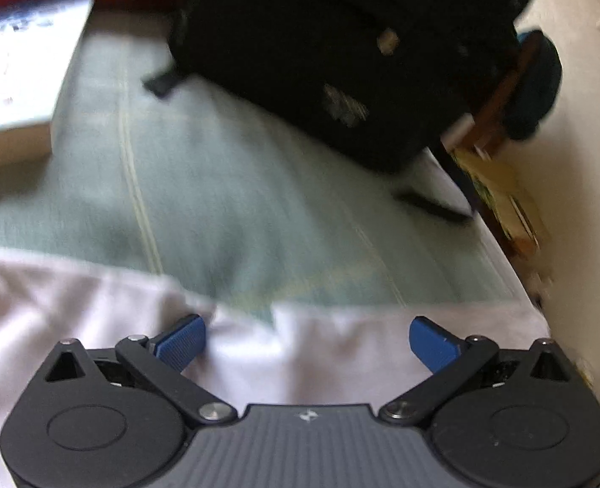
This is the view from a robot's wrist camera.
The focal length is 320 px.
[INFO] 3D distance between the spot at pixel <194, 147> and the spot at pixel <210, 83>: 3.9 inches
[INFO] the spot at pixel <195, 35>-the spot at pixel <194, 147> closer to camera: the spot at pixel <194, 147>
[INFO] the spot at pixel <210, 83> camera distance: 10.1 inches
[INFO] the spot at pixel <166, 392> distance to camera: 2.6 inches
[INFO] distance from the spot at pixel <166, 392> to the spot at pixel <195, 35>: 11.5 inches
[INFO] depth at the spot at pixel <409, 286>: 9.0 inches
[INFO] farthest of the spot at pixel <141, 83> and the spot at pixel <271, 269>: the spot at pixel <141, 83>
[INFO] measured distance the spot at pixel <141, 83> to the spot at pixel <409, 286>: 10.5 inches
